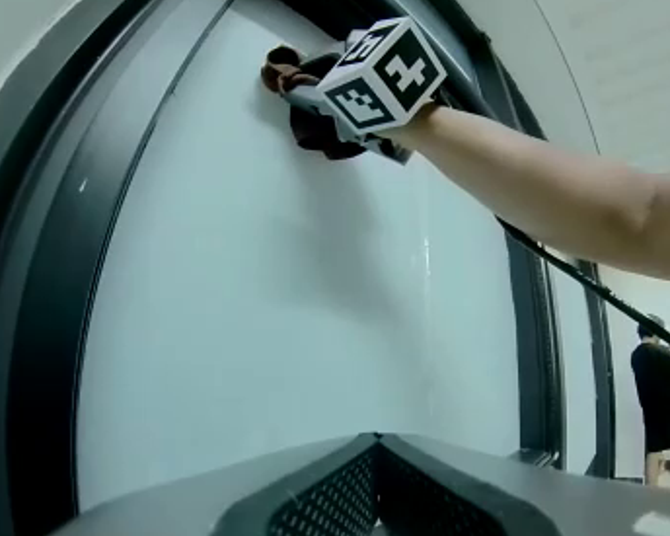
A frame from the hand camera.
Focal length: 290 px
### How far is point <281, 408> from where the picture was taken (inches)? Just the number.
10.6

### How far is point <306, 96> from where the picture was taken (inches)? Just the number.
12.2

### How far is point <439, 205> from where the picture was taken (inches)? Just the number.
21.4

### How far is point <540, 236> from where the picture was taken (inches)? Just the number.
9.7

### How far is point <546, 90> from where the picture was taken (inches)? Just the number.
51.6

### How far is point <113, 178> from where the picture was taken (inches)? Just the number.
6.2

